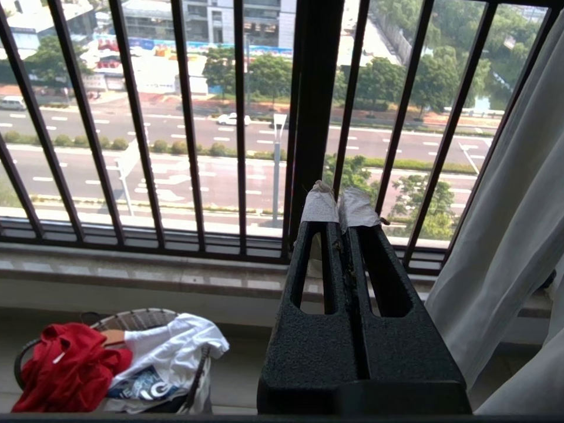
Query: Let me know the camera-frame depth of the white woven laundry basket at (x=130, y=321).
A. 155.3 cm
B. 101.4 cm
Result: B.
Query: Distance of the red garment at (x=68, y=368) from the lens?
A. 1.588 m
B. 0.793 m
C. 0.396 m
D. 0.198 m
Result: B.
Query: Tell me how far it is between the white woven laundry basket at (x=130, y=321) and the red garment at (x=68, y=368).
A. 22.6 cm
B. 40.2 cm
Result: A.
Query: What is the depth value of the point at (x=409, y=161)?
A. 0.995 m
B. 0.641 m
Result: A.
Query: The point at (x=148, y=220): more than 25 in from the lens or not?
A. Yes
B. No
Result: A.
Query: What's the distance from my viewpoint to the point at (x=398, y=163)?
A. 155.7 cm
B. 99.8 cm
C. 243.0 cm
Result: B.
